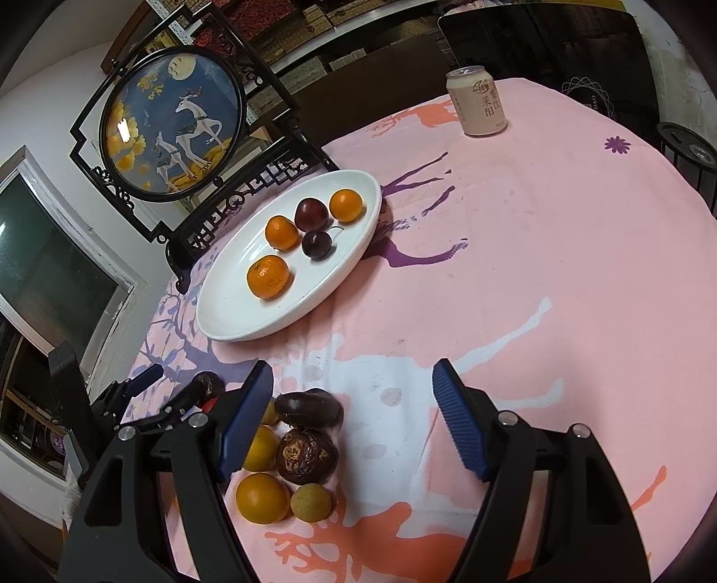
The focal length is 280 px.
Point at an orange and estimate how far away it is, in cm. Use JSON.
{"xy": [267, 278], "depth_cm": 25.5}
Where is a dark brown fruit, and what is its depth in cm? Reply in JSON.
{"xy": [307, 456], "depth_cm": 14.1}
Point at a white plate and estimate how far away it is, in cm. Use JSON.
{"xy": [230, 312], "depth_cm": 30.1}
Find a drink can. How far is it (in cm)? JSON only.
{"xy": [471, 88], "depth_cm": 23.6}
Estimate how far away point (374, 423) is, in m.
0.15
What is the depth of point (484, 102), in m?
0.24
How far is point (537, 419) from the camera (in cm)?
10.7
